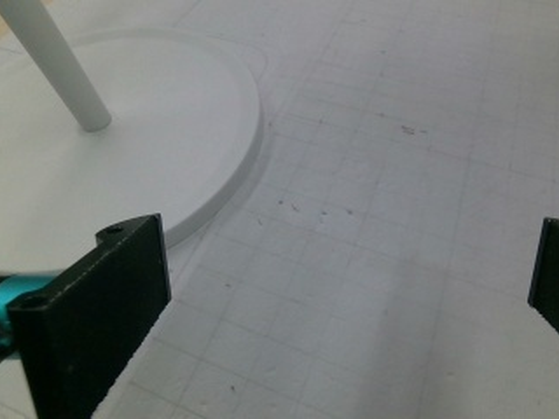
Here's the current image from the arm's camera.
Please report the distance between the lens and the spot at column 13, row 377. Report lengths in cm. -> About 17.8 cm
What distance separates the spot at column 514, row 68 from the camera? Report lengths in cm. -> About 26.4 cm
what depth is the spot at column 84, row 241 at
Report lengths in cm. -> About 20.2 cm
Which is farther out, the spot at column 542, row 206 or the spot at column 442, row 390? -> The spot at column 542, row 206
